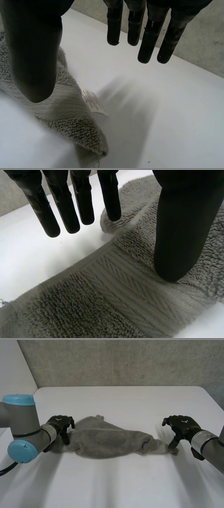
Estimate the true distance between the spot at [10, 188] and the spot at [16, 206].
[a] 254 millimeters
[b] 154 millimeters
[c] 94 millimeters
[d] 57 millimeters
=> [d] 57 millimeters
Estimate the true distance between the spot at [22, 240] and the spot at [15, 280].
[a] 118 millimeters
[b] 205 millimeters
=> [a] 118 millimeters
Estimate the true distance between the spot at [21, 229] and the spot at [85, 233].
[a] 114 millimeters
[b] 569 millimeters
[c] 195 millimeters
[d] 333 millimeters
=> [c] 195 millimeters
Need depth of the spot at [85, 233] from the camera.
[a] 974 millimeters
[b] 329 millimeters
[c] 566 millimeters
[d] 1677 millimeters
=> [b] 329 millimeters
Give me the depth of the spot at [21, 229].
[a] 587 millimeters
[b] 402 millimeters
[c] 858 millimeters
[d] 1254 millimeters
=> [b] 402 millimeters
